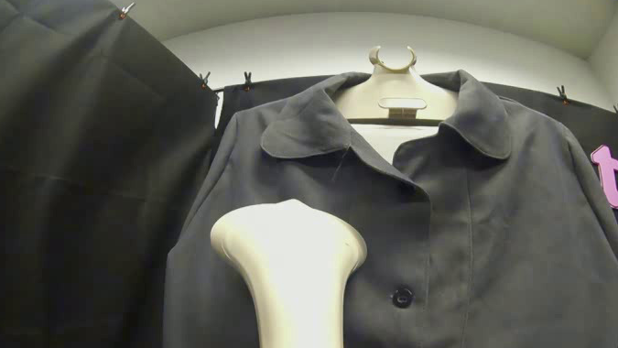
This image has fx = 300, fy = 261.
Out of the spot at pixel (116, 51) and the spot at pixel (81, 215), which is closer in? Answer in a sentence.
Of the spot at pixel (116, 51) and the spot at pixel (81, 215), the camera is closer to the spot at pixel (81, 215).
Taking 5 cm as the threshold, is the steamer @ (299, 342) beyond it from the camera?
Yes.
Work out how far the spot at pixel (550, 283) is from the camera's viewpoint. Answer in a sentence.
The photo places the spot at pixel (550, 283) at a depth of 17.8 cm.
